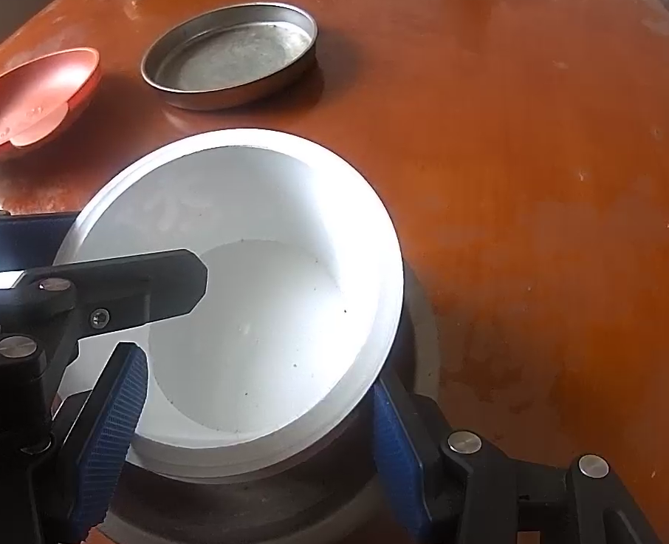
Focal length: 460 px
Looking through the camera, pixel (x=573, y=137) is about 25.8 cm away.
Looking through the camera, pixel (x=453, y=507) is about 7.1 cm away.
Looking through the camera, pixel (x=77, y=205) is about 24.5 cm away.
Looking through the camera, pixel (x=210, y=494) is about 12.4 cm away.
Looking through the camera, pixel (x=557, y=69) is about 29.9 cm away.
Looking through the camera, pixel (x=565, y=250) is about 21.3 cm away.
